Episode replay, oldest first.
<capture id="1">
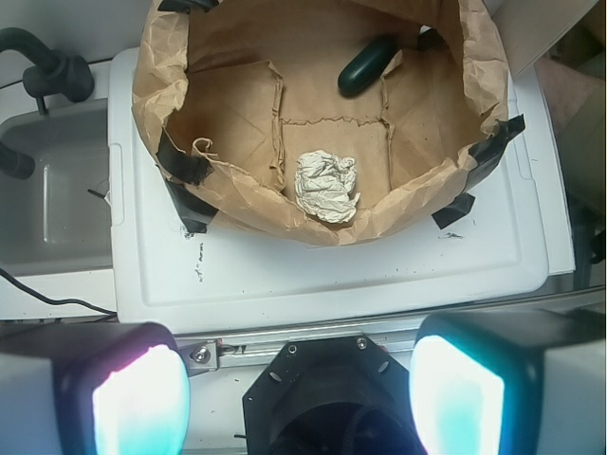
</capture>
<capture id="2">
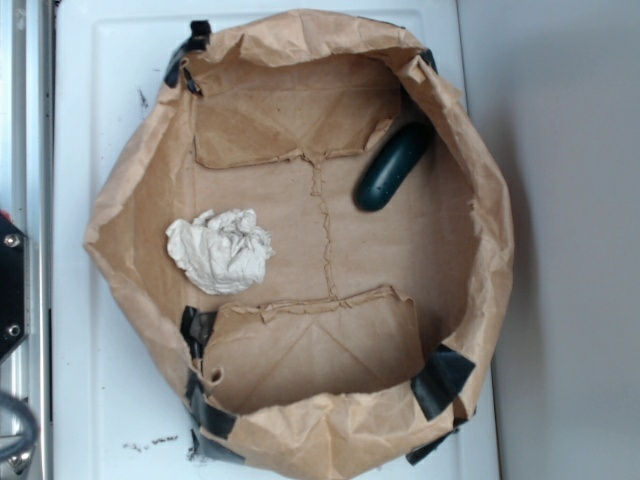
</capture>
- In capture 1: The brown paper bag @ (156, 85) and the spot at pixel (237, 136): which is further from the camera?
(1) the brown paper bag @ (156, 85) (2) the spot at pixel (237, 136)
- 2
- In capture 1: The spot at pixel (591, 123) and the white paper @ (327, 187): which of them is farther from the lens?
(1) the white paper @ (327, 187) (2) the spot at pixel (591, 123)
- 2
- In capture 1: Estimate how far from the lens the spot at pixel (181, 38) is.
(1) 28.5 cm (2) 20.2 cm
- 2
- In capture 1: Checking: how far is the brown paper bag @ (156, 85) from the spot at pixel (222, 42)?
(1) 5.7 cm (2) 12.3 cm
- 2
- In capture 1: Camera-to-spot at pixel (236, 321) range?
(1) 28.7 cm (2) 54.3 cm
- 1
